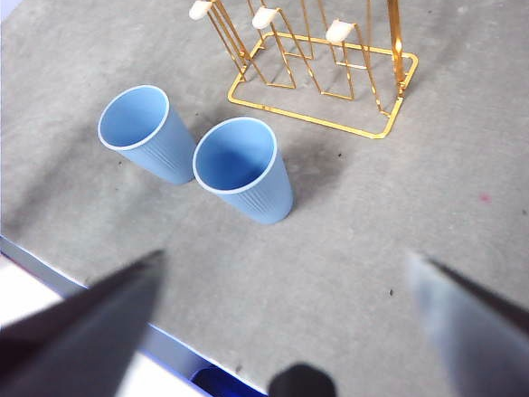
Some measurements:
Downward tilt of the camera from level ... 59°
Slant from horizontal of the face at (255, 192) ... 87°
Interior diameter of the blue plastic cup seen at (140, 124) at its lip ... 76 mm
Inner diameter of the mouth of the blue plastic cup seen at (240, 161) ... 78 mm
